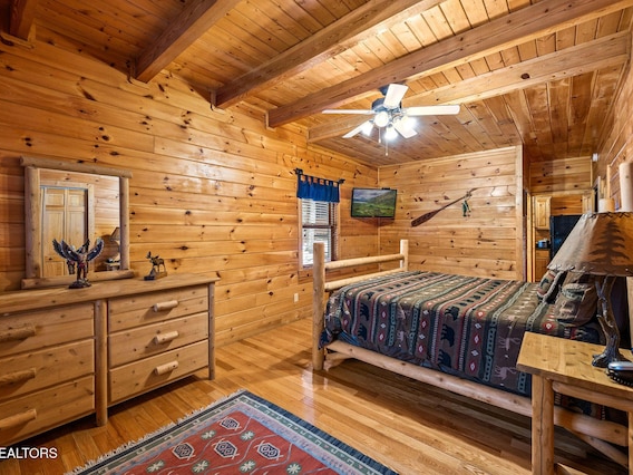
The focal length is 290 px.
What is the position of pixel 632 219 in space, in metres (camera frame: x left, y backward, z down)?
(-1.23, -1.16, -0.07)

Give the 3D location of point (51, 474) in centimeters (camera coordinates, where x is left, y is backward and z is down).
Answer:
(141, -154, 126)

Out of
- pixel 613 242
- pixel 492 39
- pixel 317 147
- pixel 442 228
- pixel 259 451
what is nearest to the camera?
pixel 613 242

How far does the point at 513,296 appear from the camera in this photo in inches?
96.7

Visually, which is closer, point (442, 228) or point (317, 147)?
point (317, 147)

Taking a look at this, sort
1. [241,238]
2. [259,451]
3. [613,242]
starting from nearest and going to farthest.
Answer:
[613,242] → [259,451] → [241,238]

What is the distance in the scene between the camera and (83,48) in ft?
7.50

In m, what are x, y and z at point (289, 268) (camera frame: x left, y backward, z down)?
(0.38, -4.10, 0.43)

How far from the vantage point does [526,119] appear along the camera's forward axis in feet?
11.7

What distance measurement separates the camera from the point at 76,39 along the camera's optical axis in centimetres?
223

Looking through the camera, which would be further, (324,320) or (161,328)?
(324,320)

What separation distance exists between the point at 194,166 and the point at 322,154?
2200 millimetres

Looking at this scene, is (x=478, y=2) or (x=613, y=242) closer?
(x=613, y=242)

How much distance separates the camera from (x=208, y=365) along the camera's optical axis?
2.53 meters

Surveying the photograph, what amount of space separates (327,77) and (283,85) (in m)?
0.48

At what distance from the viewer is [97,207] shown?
2.37 metres

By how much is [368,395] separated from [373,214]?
3.59 metres

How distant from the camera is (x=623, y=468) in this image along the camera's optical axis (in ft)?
5.28

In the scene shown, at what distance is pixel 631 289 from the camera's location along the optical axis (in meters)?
1.46

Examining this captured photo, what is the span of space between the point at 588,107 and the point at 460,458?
12.3ft

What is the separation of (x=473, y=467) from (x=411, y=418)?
0.46 metres

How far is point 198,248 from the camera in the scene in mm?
3038

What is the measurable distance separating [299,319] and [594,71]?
405 cm
